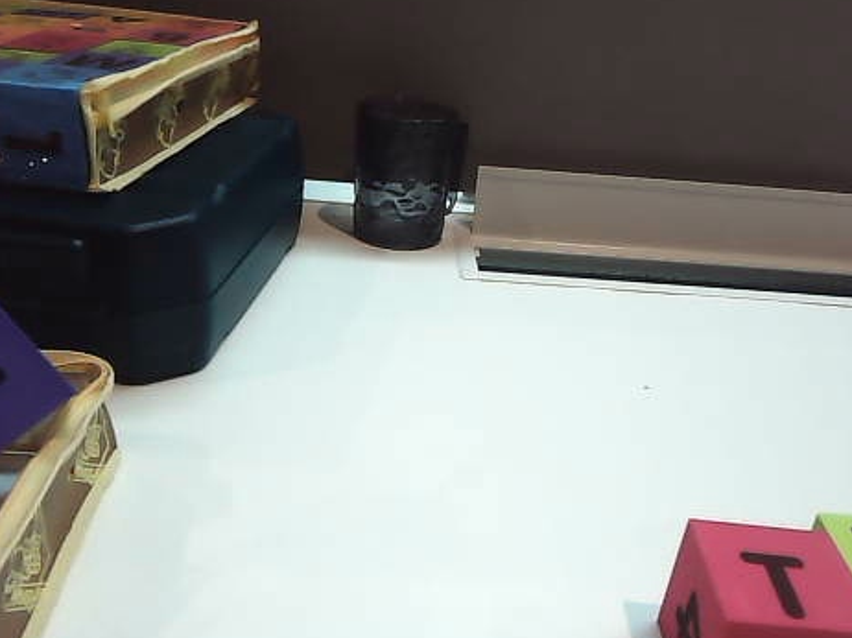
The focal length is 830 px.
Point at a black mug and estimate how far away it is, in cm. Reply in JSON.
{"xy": [408, 146], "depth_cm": 62.3}
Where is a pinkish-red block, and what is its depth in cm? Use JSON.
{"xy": [773, 635], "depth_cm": 26.0}
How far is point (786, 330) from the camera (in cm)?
58.1
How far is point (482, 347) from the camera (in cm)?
52.2
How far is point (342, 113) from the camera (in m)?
0.694
